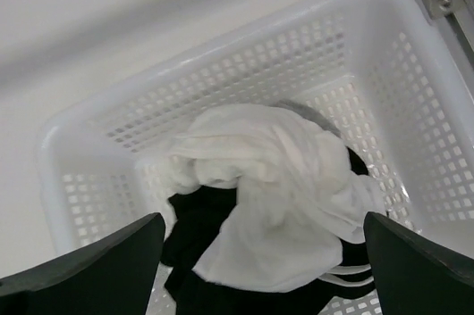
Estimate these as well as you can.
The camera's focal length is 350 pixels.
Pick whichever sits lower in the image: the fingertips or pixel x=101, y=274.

Pixel x=101, y=274 is lower in the image.

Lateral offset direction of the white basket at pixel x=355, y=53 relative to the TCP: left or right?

The answer is right.

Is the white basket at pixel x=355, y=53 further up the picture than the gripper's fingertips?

Yes.

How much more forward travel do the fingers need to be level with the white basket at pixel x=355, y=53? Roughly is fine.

24 centimeters from the fingertips.

